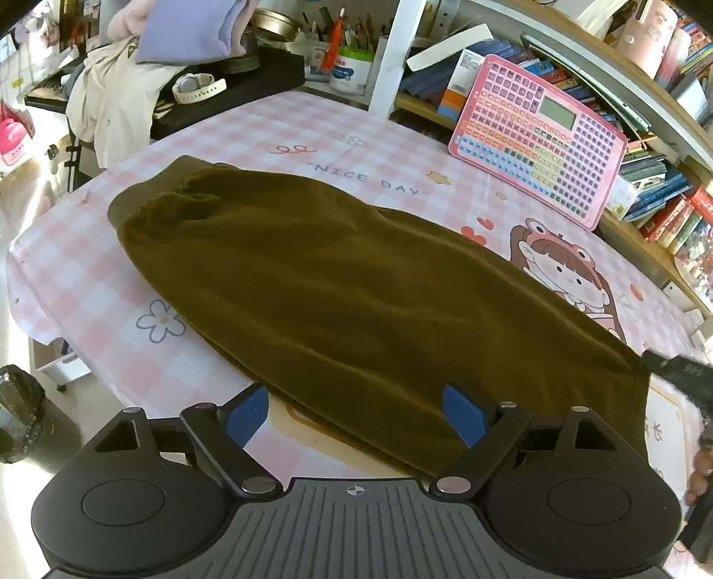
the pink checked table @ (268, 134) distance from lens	16.3in
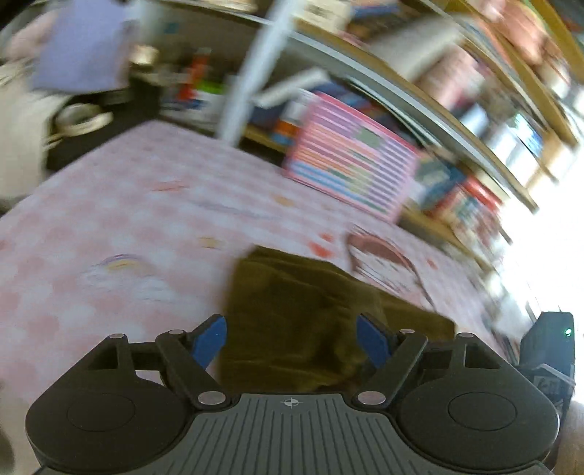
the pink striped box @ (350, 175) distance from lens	23.9in
